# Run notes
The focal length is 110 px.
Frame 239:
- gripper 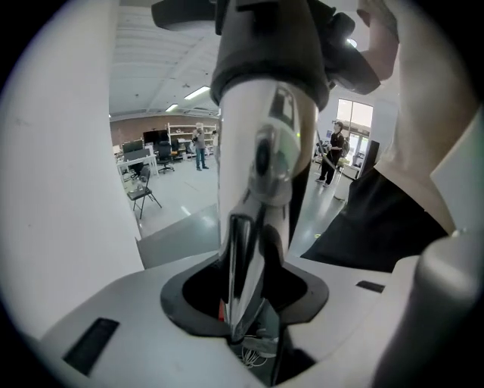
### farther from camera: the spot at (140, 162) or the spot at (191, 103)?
The spot at (191, 103)

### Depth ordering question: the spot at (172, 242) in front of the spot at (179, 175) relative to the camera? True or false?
True

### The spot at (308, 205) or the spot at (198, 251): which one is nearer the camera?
The spot at (198, 251)

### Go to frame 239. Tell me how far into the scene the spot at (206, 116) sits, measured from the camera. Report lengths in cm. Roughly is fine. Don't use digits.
Five hundred seven centimetres

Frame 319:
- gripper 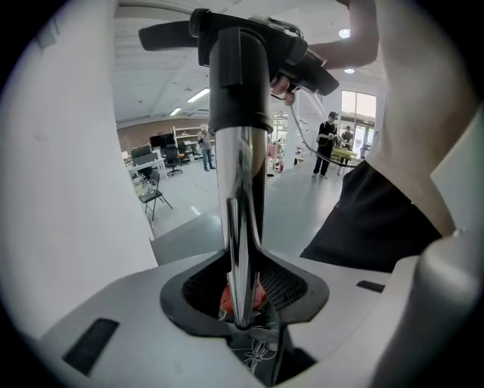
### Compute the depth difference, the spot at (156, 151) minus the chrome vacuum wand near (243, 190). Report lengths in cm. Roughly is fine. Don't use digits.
Two hundred eighty-five centimetres

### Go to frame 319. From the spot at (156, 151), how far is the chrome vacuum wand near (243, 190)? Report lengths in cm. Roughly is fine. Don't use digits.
Four hundred twelve centimetres

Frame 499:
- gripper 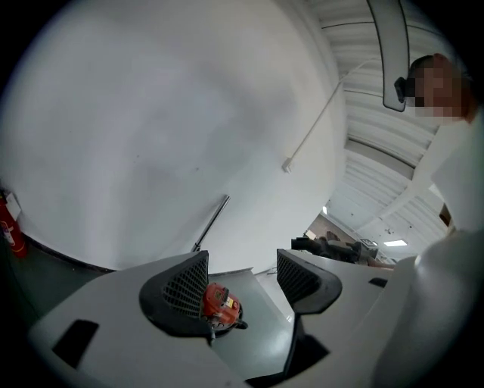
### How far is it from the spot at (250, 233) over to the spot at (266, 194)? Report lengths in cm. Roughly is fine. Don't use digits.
Forty-one centimetres

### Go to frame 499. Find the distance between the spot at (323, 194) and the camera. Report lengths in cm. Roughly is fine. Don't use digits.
One hundred seventy-four centimetres

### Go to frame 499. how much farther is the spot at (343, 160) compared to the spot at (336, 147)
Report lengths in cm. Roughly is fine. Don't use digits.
Forty-three centimetres

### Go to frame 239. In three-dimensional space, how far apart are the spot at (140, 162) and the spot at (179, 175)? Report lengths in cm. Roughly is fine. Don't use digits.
One hundred thirty-two centimetres

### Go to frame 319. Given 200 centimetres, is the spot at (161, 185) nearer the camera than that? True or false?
False

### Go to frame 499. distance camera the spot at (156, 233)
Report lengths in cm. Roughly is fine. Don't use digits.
Fifty-two centimetres

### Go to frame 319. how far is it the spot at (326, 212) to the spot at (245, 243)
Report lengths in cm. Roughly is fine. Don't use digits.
Two hundred thirty-six centimetres

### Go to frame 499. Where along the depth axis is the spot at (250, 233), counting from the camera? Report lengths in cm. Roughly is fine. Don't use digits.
One hundred one centimetres

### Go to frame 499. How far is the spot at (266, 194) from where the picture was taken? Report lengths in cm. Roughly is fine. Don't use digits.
Eighty-five centimetres

